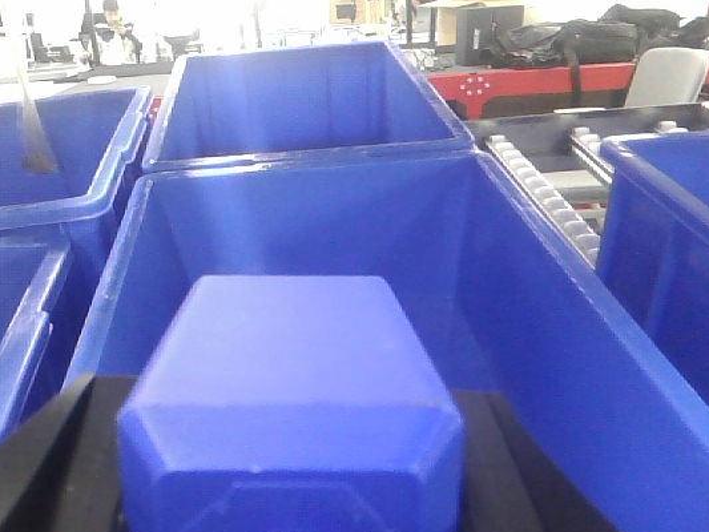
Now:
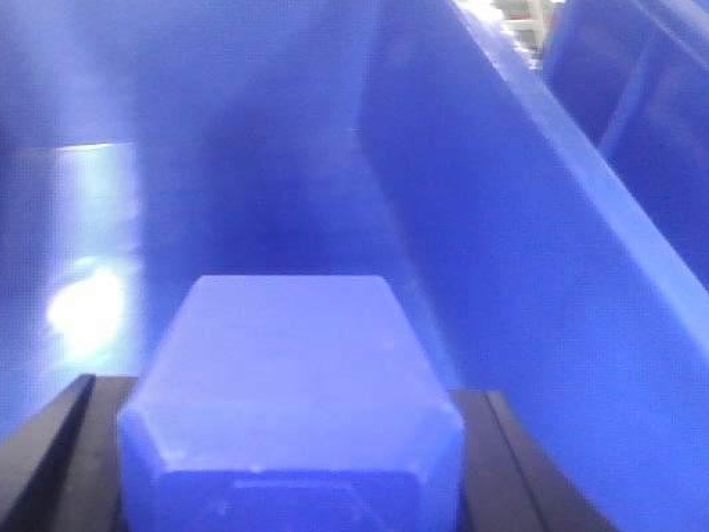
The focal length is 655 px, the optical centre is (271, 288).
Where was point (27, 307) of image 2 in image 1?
hidden
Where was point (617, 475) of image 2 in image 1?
out of view
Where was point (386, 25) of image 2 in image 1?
[472, 224]
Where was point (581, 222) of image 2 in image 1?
[601, 355]
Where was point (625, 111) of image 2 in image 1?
[664, 282]
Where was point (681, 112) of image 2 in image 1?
[701, 283]
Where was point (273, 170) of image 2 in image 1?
hidden
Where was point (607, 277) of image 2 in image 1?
[618, 391]
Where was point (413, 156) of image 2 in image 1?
[496, 316]
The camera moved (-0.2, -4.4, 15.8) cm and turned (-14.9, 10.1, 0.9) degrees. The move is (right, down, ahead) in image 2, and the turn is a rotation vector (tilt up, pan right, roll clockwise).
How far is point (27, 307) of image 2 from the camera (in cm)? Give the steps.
Same point in image 1: hidden, so can't triangulate
Depth ≈ 42.6 cm
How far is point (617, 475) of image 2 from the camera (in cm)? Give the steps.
Same point in image 1: out of view, so can't triangulate
Depth ≈ 26.8 cm
